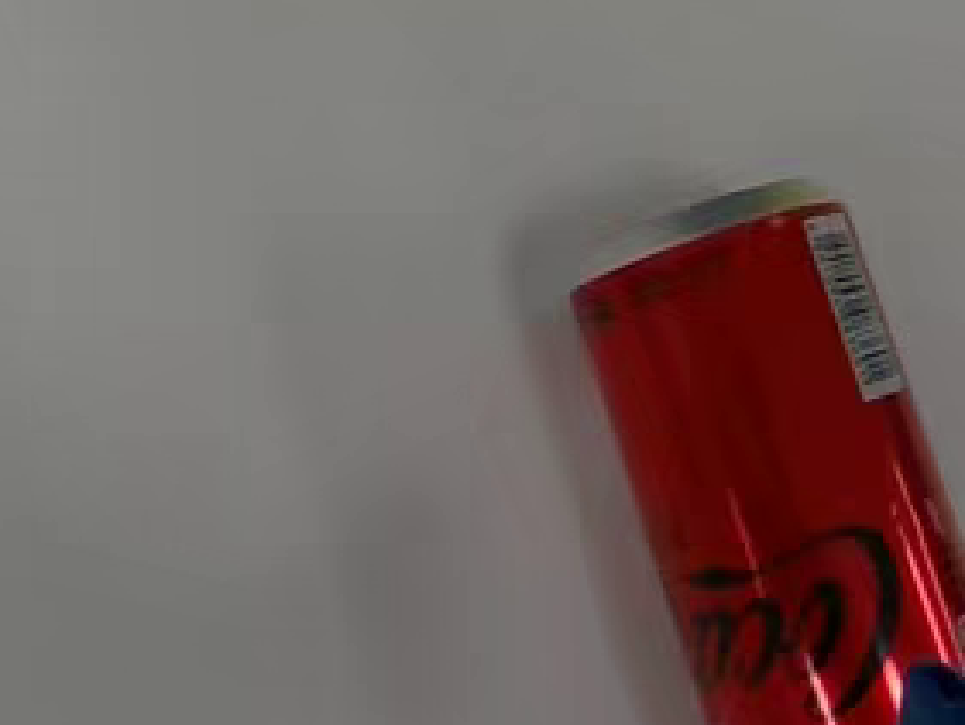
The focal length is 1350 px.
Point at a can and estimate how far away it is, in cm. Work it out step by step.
Location: (777, 465)
Opposite edges: (653, 555), (934, 464)
Apparent size = sqrt((934 - 653)^2 + (555 - 464)^2) = 295 px
Actual size: about 5.0 cm
Distance from the camera = focal length * actual size / apparent size = 1350 * 5.0 / 295 = 22.9 cm
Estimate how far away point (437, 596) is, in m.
0.260
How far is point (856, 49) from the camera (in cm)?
29.1
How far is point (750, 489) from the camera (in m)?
0.225
